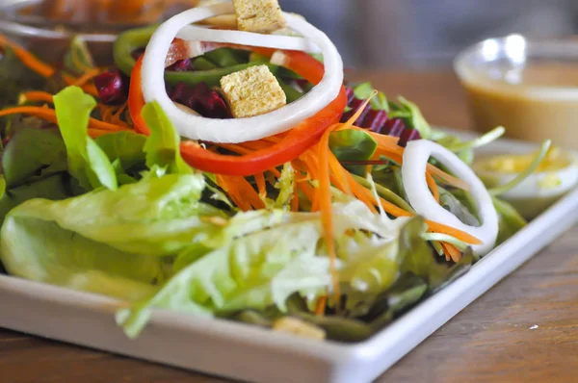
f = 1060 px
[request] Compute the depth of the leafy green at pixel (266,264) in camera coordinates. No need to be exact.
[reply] 32 cm
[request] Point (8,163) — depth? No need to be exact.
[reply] 37 cm
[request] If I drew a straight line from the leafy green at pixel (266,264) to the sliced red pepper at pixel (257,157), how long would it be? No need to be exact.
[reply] 4 cm
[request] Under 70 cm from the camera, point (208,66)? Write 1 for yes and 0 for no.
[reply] 1
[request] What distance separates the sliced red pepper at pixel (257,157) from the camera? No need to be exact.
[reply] 34 cm
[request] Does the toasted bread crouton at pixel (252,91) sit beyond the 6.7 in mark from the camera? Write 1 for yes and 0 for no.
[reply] 1
